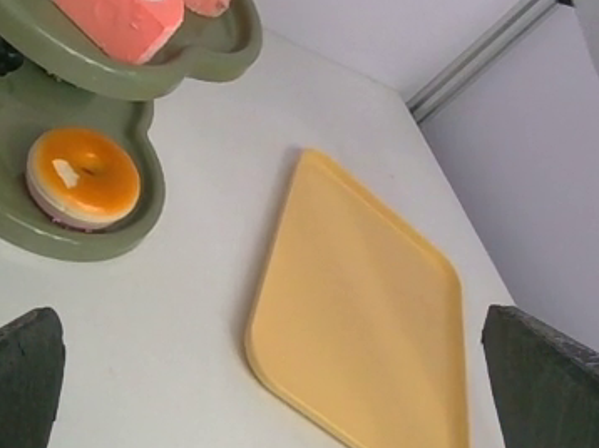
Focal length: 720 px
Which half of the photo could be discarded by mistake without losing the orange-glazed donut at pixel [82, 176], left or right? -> right
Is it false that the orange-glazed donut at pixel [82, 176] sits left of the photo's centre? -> no
